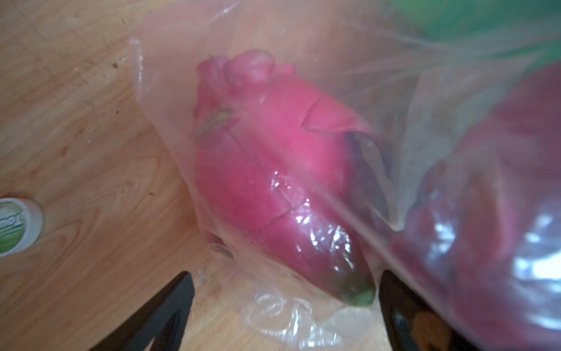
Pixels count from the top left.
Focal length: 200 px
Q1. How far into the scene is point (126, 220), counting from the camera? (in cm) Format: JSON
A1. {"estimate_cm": 18.2}

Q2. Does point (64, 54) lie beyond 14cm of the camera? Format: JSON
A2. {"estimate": true}

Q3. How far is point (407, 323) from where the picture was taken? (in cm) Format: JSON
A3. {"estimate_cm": 7.5}

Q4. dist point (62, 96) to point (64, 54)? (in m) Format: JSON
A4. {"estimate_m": 0.044}

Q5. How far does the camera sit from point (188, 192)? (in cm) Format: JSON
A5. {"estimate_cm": 18.8}

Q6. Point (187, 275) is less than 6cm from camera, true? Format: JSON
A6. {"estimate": false}

